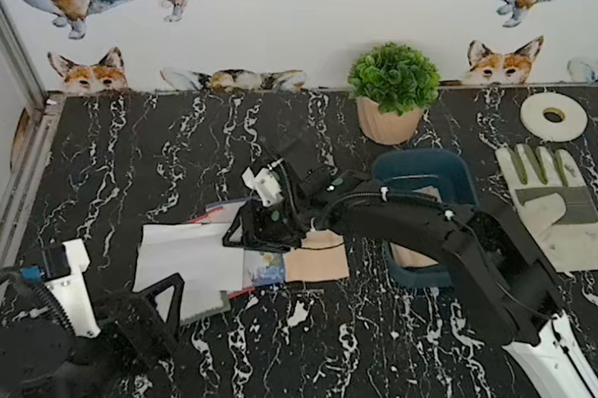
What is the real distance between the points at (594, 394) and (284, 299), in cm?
45.9
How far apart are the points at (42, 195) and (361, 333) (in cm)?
60.8
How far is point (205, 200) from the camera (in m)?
1.076
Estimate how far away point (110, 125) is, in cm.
119.2
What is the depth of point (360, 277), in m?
0.976
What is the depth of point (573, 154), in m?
1.131
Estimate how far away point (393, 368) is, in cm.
88.3
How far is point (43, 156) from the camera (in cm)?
115.7
